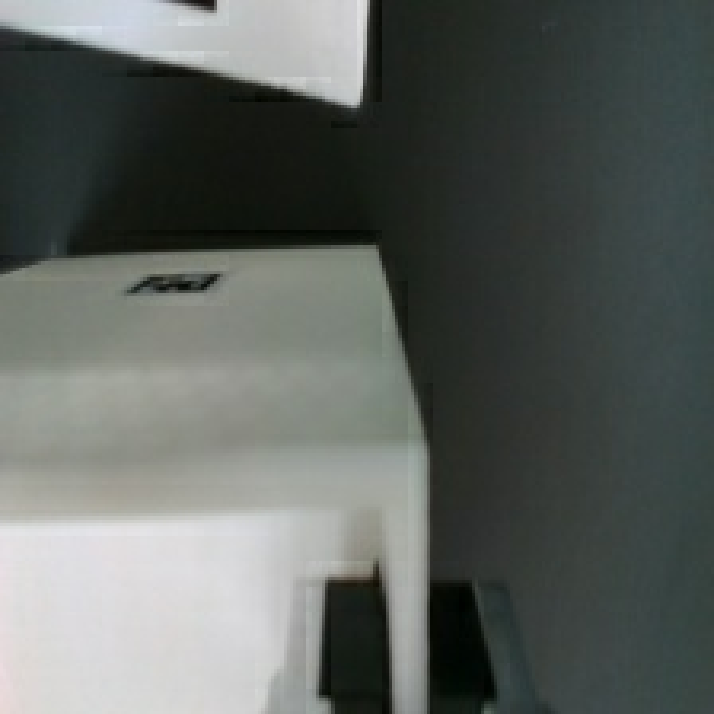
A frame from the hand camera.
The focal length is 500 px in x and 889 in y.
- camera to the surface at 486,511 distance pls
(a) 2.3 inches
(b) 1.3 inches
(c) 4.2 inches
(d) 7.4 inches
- (d) 7.4 inches
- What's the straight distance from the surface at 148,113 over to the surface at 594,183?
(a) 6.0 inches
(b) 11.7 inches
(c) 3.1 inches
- (a) 6.0 inches
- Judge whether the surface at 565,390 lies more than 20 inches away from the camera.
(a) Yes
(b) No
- (b) No
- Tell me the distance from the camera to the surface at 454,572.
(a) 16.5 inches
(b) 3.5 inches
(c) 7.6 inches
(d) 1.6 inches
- (c) 7.6 inches
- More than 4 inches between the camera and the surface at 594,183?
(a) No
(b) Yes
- (b) Yes
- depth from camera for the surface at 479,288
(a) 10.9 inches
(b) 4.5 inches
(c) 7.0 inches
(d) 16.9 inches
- (c) 7.0 inches
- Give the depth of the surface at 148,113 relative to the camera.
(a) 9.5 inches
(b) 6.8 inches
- (b) 6.8 inches
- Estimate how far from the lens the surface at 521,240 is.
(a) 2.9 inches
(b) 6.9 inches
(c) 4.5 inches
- (b) 6.9 inches
